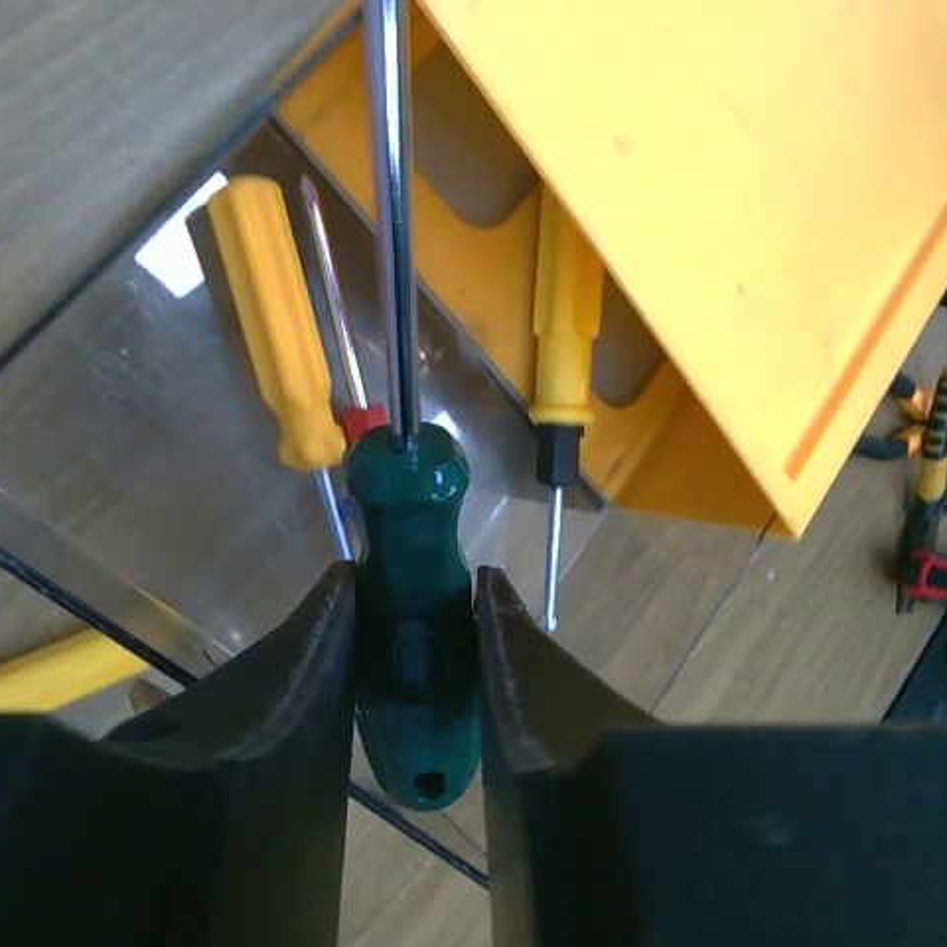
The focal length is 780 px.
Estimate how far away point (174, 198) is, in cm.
25.1
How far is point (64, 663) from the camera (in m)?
0.234
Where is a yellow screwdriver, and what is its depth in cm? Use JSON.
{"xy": [571, 267], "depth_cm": 21.9}
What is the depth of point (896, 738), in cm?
3.3
